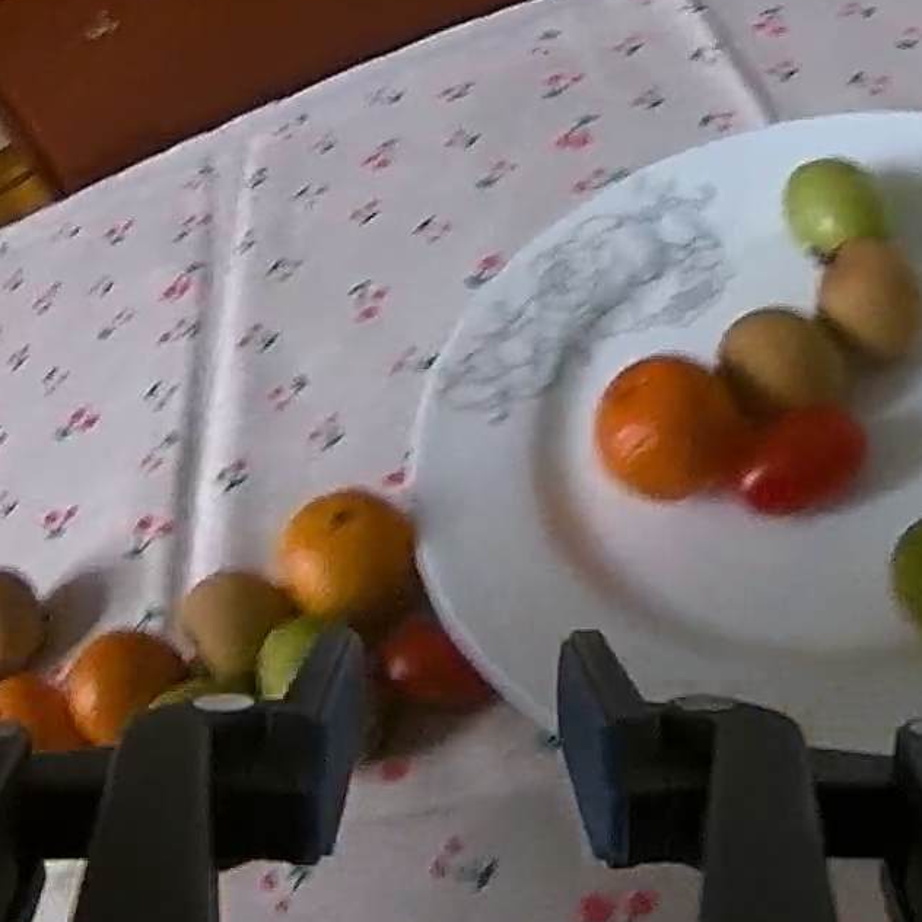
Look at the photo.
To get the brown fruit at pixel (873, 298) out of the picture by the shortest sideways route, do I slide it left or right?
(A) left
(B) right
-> B
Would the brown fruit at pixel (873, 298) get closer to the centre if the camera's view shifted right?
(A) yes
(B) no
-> A
